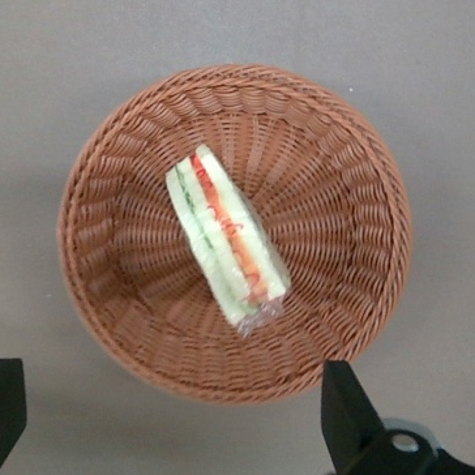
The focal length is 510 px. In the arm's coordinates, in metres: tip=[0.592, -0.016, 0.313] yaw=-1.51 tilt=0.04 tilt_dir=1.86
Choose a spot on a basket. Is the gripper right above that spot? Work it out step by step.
Basket: at (313, 168)
Spot straight below the gripper: (207, 222)
Gap right in the image: about 0.090 m
Gap up in the image: about 0.034 m
Image right, in the arm's axes = (cos(yaw), sin(yaw)) = (cos(-1.51), sin(-1.51)) = (0.061, -0.998)
Image up, in the arm's axes = (-sin(yaw), cos(yaw)) = (0.998, 0.061)
Move = gap right * image right + gap up * image up = 0.090 * (0.061, -0.998) + 0.034 * (0.998, 0.061) = (0.039, -0.088) m
Goal = tip + move = (0.592, -0.016) + (0.039, -0.088) = (0.631, -0.104) m
Distance to move = sqrt(0.039^2 + (-0.088)^2) = 0.096 m
Lined up (within 0.02 m)? 0.096 >= 0.02, so no
